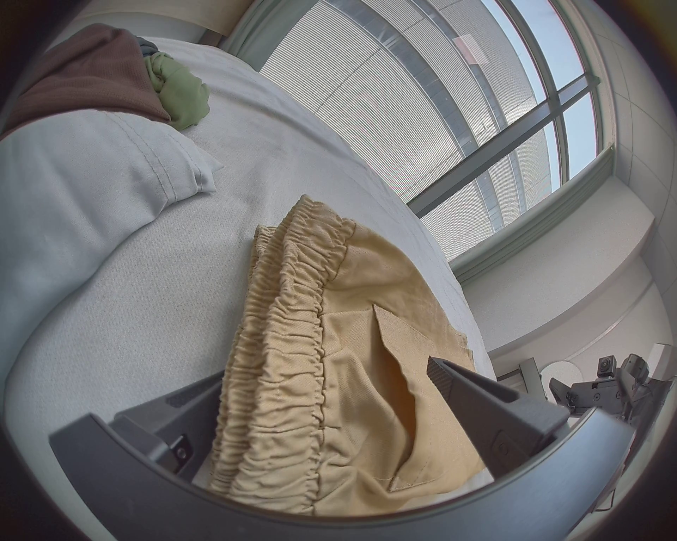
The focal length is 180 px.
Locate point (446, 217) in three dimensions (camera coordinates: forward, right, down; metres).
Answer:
(1.318, 0.883, -0.437)

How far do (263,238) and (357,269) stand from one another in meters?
0.064

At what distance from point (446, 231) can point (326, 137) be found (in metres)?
1.341

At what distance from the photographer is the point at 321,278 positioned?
3.51 inches

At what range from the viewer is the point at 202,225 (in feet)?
0.331

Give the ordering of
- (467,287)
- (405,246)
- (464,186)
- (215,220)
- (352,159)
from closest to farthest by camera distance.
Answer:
(215,220) → (405,246) → (352,159) → (464,186) → (467,287)

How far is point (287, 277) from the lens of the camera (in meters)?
0.072

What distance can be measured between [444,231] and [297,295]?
167.1 centimetres

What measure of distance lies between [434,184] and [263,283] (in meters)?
1.492

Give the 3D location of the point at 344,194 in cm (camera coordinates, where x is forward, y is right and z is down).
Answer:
(30.5, 1.2, -13.5)

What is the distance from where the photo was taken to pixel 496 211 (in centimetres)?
127.3

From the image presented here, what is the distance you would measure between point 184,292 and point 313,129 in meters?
0.547

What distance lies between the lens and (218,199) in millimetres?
119

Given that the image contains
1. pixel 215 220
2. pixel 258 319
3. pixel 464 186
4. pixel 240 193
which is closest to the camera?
pixel 258 319

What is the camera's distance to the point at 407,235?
50.6 centimetres

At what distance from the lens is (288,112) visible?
365 millimetres

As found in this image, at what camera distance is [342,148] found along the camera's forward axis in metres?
0.585

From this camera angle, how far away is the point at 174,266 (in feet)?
0.254

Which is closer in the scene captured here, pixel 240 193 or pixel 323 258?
pixel 323 258

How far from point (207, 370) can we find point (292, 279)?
0.198ft

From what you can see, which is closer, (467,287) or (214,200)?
(214,200)

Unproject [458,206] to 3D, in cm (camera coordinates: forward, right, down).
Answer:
(124.6, 96.1, -51.3)

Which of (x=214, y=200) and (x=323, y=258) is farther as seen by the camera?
(x=214, y=200)
